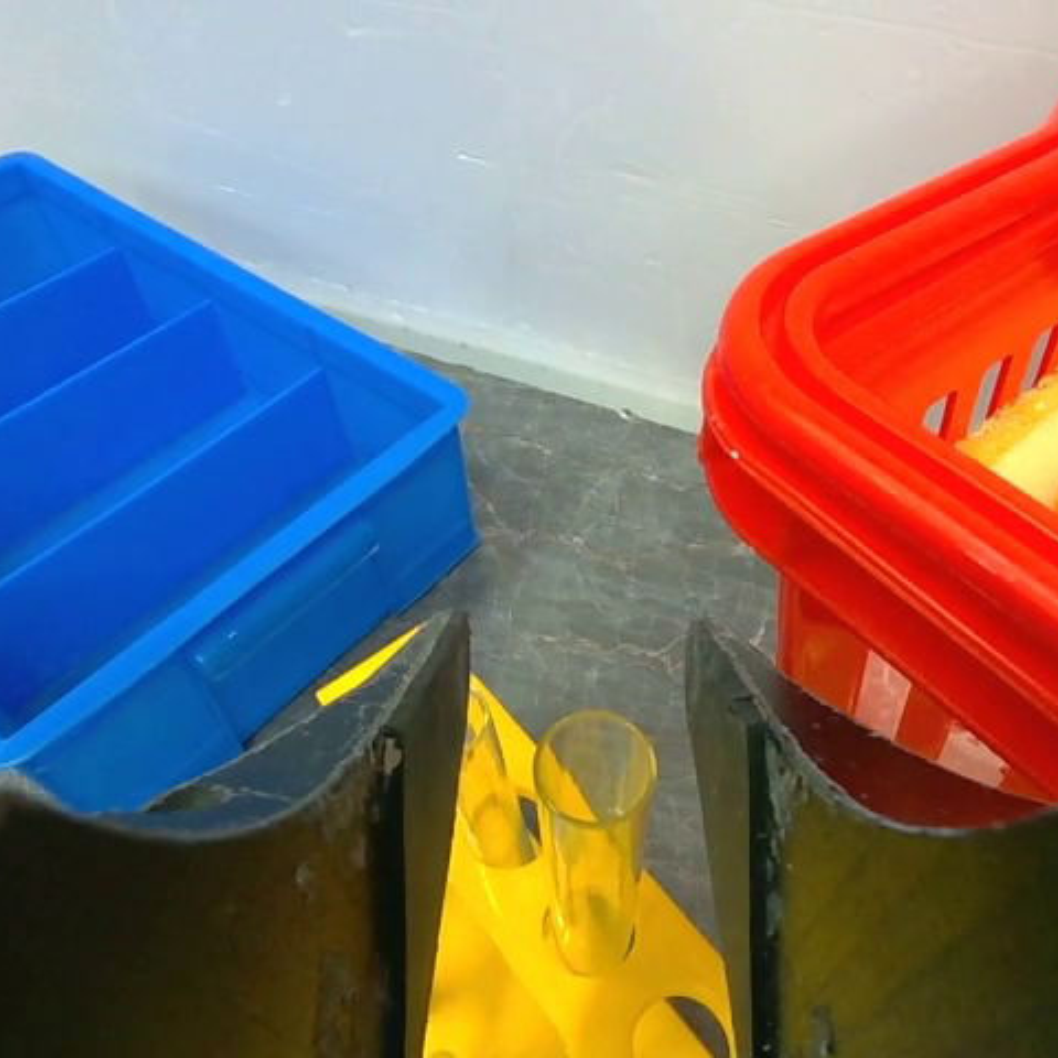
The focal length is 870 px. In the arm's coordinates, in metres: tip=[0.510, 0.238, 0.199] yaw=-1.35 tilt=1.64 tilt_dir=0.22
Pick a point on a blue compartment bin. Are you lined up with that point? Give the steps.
Blue compartment bin: pixel (166, 486)
Spot straight below the gripper: (579, 962)
Error right in the picture ≈ -0.163 m
Error up in the picture ≈ 0.159 m
Picture right, in the arm's axes = (cos(yaw), sin(yaw)) = (cos(-1.35), sin(-1.35)) = (0.219, -0.976)
Picture up, in the arm's axes = (-sin(yaw), cos(yaw)) = (0.976, 0.219)
Move = error right × picture right + error up × picture up = -0.163 × (0.219, -0.976) + 0.159 × (0.976, 0.219) = (0.119, 0.194) m
New position = tip + move = (0.510, 0.238) + (0.119, 0.194) = (0.629, 0.432) m
Length of the move = √(0.119² + 0.194²) = 0.228 m
Lined up (within 0.02 m)? 0.228 ≥ 0.02, so no
